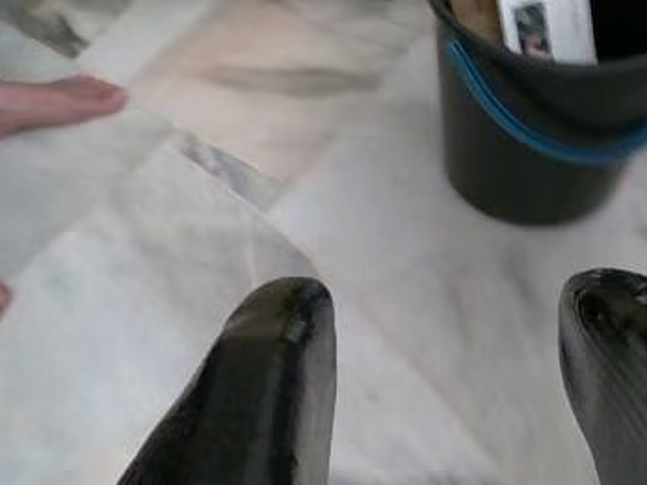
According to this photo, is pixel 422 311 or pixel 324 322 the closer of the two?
pixel 324 322

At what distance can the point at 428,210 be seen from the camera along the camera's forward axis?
929 mm

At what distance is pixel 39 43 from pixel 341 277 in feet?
2.074

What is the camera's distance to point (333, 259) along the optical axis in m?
0.901

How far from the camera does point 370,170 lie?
0.974m

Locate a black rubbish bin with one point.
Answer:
(545, 151)

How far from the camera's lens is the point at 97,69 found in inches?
44.90

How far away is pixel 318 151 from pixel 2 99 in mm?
417

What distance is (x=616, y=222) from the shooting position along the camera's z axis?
2.919ft

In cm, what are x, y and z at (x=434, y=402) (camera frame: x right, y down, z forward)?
(11.8, 16.9, 78.4)

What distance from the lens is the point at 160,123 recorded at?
3.482ft

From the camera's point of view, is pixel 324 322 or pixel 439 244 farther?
pixel 439 244

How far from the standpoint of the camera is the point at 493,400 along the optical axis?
77.8cm

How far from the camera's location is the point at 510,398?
2.549ft

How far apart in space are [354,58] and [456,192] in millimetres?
281

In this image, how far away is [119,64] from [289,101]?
26.7cm

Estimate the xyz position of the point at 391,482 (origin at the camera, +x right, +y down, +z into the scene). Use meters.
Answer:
(0.068, 0.240, 0.738)

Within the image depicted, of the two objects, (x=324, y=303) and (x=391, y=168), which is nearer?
(x=324, y=303)
